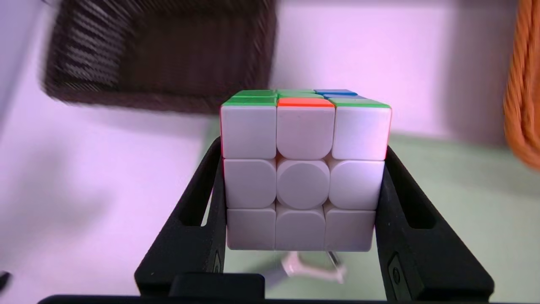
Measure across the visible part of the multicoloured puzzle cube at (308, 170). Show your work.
Real size ~ 5.9 cm
Opposite edges: (224, 170), (382, 170)
Apparent size = 382 - 224 = 158 px
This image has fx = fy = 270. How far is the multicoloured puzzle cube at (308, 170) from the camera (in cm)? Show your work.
Distance = focal length * real size / apparent size = 270 * 5.9 / 158 = 10.1 cm
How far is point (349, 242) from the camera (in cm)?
11.1
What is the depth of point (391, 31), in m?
0.340
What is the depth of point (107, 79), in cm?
40.2
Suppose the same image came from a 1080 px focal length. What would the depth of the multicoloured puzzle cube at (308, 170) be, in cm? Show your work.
Distance = focal length * real size / apparent size = 1080 * 5.9 / 158 = 40.3 cm
